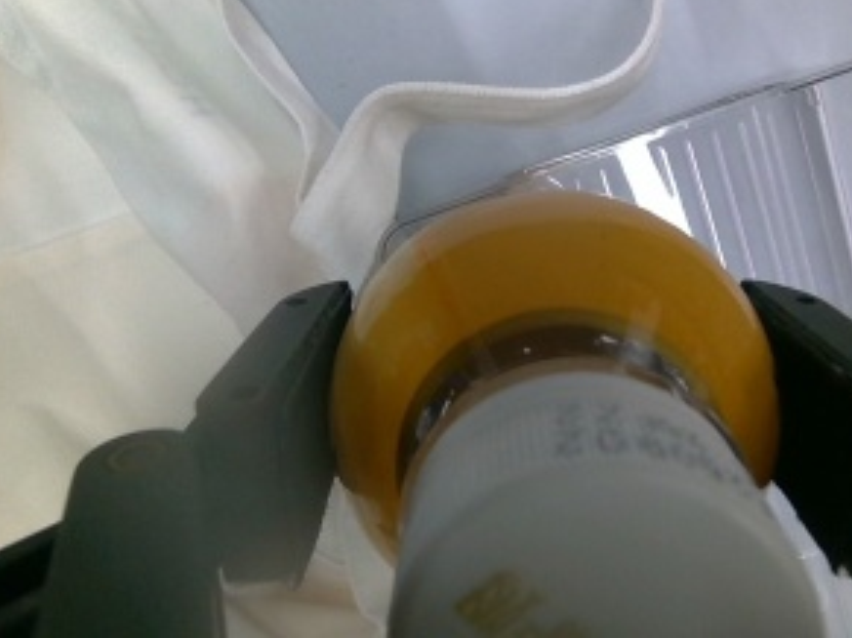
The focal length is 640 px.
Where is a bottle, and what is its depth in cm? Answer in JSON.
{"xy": [557, 419], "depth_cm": 6.1}
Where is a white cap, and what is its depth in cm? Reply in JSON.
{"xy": [592, 528], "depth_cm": 5.2}
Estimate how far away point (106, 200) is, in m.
0.246
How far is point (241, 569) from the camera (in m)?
0.074
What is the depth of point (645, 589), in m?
0.050
